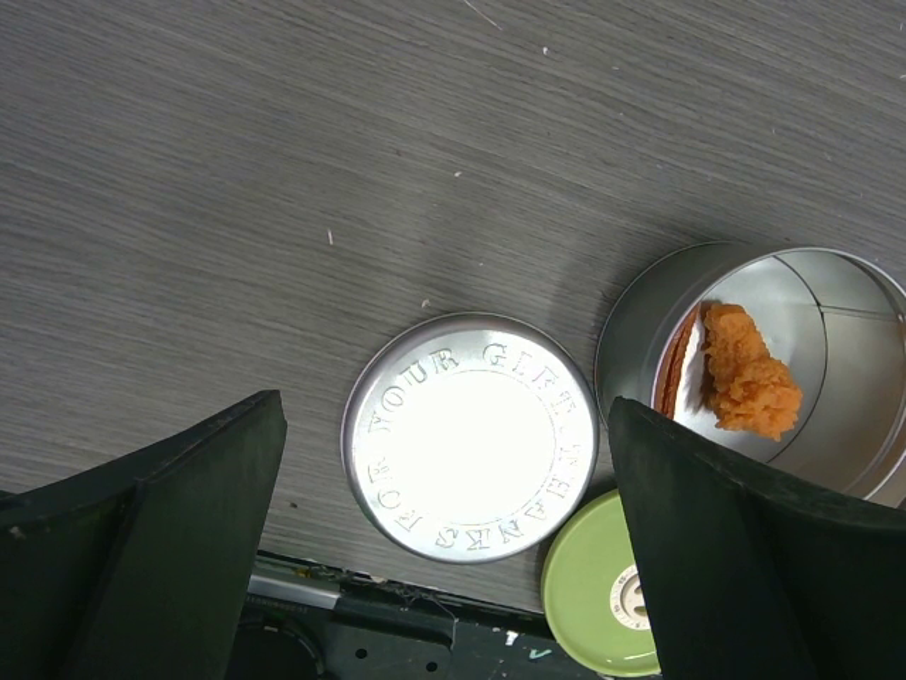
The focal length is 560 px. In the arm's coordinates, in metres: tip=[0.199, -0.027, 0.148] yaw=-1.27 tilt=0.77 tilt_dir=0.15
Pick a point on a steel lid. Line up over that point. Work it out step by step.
Steel lid: at (470, 435)
Spot straight below the gripper: (411, 346)
Offset right in the picture ≈ 0.030 m
Offset up in the picture ≈ -0.046 m
Picture right, in the arm's axes = (cos(yaw), sin(yaw)) = (cos(-1.27), sin(-1.27)) = (0.296, -0.955)
Picture up, in the arm's axes = (-sin(yaw), cos(yaw)) = (0.955, 0.296)
Move = offset right * picture right + offset up * picture up = 0.030 * (0.296, -0.955) + (-0.046) * (0.955, 0.296) = (-0.035, -0.042) m
Target = tip + move = (0.199, -0.027) + (-0.035, -0.042) = (0.164, -0.069) m
Length of the move = sqrt((-0.035)^2 + (-0.042)^2) = 0.055 m
Lined up before moving (within 0.02 m)? 0.055 >= 0.02, so no
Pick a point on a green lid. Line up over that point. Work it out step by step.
Green lid: at (592, 601)
Spot straight below the gripper: (411, 346)
Offset right in the picture ≈ 0.101 m
Offset up in the picture ≈ -0.146 m
Picture right, in the arm's axes = (cos(yaw), sin(yaw)) = (cos(-1.27), sin(-1.27)) = (0.296, -0.955)
Picture up, in the arm's axes = (-sin(yaw), cos(yaw)) = (0.955, 0.296)
Move = offset right * picture right + offset up * picture up = 0.101 * (0.296, -0.955) + (-0.146) * (0.955, 0.296) = (-0.110, -0.140) m
Target = tip + move = (0.199, -0.027) + (-0.110, -0.140) = (0.089, -0.167) m
Length of the move = sqrt((-0.110)^2 + (-0.140)^2) = 0.178 m
Lined up before moving (within 0.02 m)? 0.178 >= 0.02, so no
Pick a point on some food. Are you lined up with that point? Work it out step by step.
Food: at (756, 397)
Spot straight below the gripper: (411, 346)
Offset right in the picture ≈ 0.168 m
Offset up in the picture ≈ -0.024 m
Picture right, in the arm's axes = (cos(yaw), sin(yaw)) = (cos(-1.27), sin(-1.27)) = (0.296, -0.955)
Picture up, in the arm's axes = (-sin(yaw), cos(yaw)) = (0.955, 0.296)
Move = offset right * picture right + offset up * picture up = 0.168 * (0.296, -0.955) + (-0.024) * (0.955, 0.296) = (0.027, -0.168) m
Target = tip + move = (0.199, -0.027) + (0.027, -0.168) = (0.226, -0.195) m
Length of the move = sqrt(0.027^2 + (-0.168)^2) = 0.170 m
Lined up (within 0.02 m)? 0.170 >= 0.02, so no
